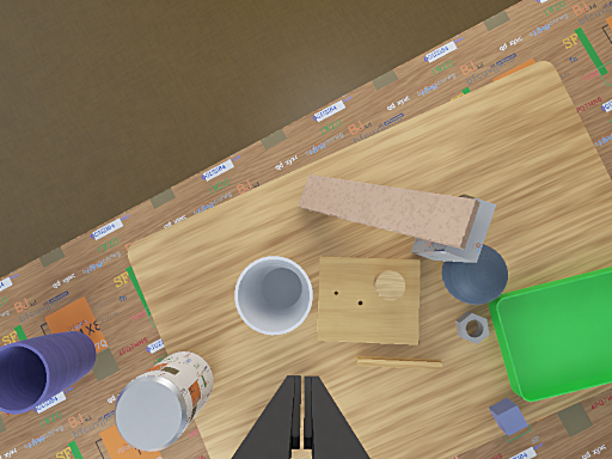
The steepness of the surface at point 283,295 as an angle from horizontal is 0°.
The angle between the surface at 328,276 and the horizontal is 0°.
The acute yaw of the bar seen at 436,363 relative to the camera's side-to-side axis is 2°.
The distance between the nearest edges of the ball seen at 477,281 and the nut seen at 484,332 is 0.6 inches.
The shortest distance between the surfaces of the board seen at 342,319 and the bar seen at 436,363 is 0.7 inches.
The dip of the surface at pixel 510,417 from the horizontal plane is 1°.
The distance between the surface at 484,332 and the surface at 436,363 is 2.7 inches.
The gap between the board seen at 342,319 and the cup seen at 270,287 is 0.6 inches.
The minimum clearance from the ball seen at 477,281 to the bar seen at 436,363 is 3.1 inches.
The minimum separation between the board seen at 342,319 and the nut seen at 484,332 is 1.8 inches.
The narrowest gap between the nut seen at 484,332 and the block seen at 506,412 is 3.1 inches.
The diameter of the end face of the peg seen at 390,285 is 1.4 inches.
